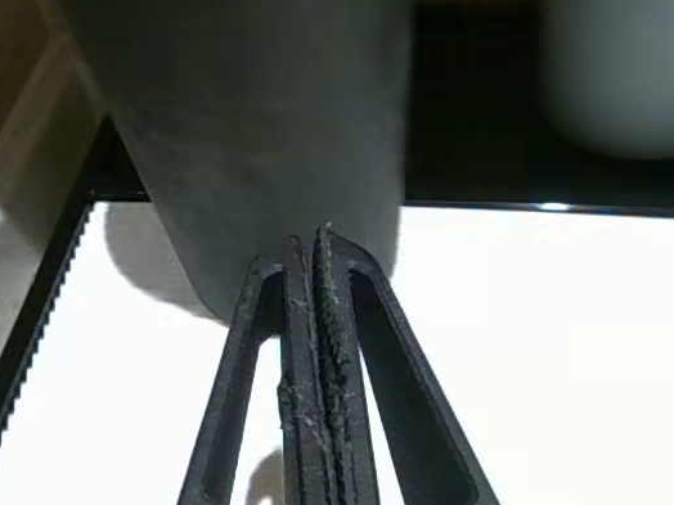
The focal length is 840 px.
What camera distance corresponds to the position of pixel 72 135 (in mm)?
356

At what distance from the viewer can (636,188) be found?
25.1 cm

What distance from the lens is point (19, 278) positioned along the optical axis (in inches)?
12.35

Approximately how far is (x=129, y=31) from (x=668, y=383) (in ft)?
0.485

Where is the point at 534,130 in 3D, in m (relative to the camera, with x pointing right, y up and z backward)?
(0.060, 0.038, -0.271)

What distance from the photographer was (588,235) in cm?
24.0

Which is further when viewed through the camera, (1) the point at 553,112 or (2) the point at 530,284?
(1) the point at 553,112

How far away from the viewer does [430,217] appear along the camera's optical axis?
0.815 ft

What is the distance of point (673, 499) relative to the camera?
0.188 metres

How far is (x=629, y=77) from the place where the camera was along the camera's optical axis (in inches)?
9.48

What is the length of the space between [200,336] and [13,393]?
53 mm

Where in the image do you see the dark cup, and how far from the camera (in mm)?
[242,52], 150 mm

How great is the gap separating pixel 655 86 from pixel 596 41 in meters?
0.020

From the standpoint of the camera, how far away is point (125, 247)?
24.8cm

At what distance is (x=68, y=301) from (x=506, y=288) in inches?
4.83

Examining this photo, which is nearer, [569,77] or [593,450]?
[593,450]

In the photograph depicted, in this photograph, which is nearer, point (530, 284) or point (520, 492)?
point (520, 492)

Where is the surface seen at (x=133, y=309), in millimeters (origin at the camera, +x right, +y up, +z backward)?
(-58, -16, -232)
